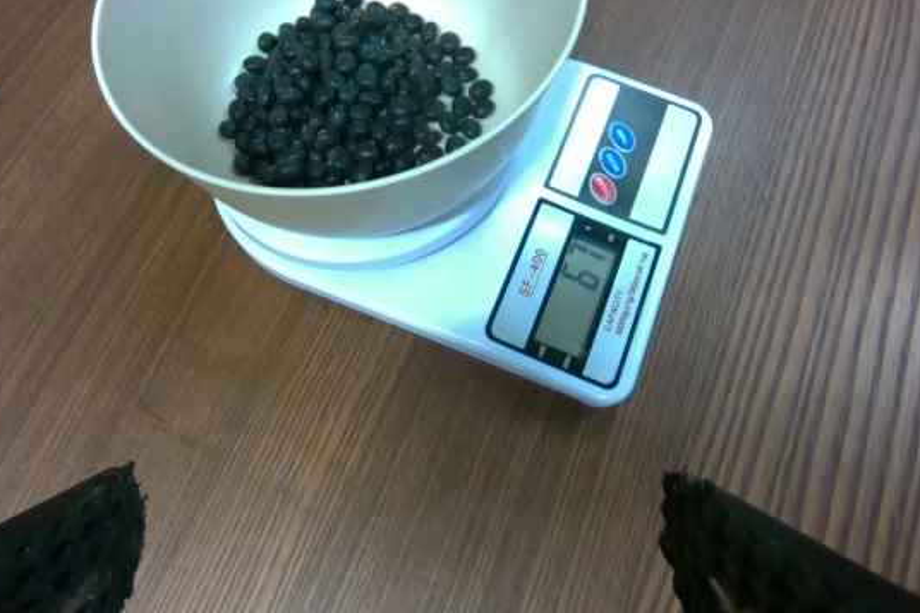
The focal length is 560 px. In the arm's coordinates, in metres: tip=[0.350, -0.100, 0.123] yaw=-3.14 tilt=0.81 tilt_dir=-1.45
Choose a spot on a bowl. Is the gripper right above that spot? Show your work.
Bowl: at (175, 43)
Going straight down, the gripper lands at: (454, 505)
Error right in the image ≈ -0.106 m
Error up in the image ≈ 0.174 m
Image right, in the arm's axes = (cos(yaw), sin(yaw)) = (cos(-3.14), sin(-3.14)) = (-1.000, -0.002)
Image up, in the arm's axes = (-sin(yaw), cos(yaw)) = (0.002, -1.000)
Move = error right × image right + error up × image up = -0.106 × (-1.000, -0.002) + 0.174 × (0.002, -1.000) = (0.106, -0.174) m
Goal = tip + move = (0.350, -0.100) + (0.106, -0.174) = (0.456, -0.274) m
Distance to move = √(0.106² + (-0.174)²) = 0.204 m
Lined up (within 0.02 m)? 0.204 ≥ 0.02, so no
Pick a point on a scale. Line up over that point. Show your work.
Scale: at (526, 280)
Going straight down, the gripper lands at: (454, 505)
Error right in the image ≈ 0.032 m
Error up in the image ≈ 0.088 m
Image right, in the arm's axes = (cos(yaw), sin(yaw)) = (cos(-3.14), sin(-3.14)) = (-1.000, -0.002)
Image up, in the arm's axes = (-sin(yaw), cos(yaw)) = (0.002, -1.000)
Move = error right × image right + error up × image up = 0.032 × (-1.000, -0.002) + 0.088 × (0.002, -1.000) = (-0.032, -0.088) m
Goal = tip + move = (0.350, -0.100) + (-0.032, -0.088) = (0.318, -0.188) m
Distance to move = √((-0.032)² + (-0.088)²) = 0.094 m
Lined up before the move (within 0.02 m)? 0.094 ≥ 0.02, so no
